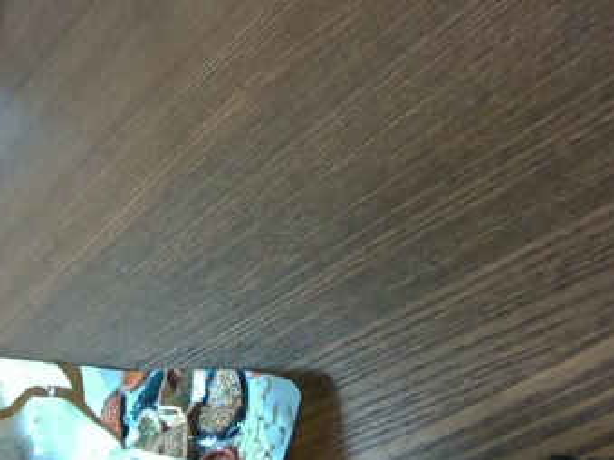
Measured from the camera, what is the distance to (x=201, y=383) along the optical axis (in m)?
0.163

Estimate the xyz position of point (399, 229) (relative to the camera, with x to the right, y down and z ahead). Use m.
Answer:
(0.023, 0.000, 0.154)

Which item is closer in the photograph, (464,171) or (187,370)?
(464,171)

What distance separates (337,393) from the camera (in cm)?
14.8

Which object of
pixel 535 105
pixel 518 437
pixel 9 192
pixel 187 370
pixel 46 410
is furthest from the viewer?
pixel 9 192

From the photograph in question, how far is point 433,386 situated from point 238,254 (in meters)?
0.077

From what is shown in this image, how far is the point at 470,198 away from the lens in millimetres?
145

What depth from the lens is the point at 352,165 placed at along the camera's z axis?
0.555 ft

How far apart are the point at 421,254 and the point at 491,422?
4.3 cm

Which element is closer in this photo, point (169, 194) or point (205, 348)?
point (205, 348)

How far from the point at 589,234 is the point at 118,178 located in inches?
7.06

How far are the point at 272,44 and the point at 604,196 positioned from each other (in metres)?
0.123

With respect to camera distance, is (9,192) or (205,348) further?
(9,192)

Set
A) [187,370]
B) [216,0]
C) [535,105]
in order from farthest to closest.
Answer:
[216,0]
[187,370]
[535,105]

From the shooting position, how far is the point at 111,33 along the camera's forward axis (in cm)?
28.5

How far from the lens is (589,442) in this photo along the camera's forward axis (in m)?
0.114

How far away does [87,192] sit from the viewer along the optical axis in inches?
9.93

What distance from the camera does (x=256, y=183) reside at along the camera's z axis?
0.624 ft

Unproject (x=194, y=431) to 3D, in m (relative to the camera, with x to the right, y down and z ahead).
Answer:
(-0.031, 0.056, 0.158)

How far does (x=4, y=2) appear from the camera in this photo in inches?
15.78

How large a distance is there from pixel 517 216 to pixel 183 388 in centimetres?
10.1

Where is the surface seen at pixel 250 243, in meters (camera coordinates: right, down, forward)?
(-0.018, 0.004, 0.183)
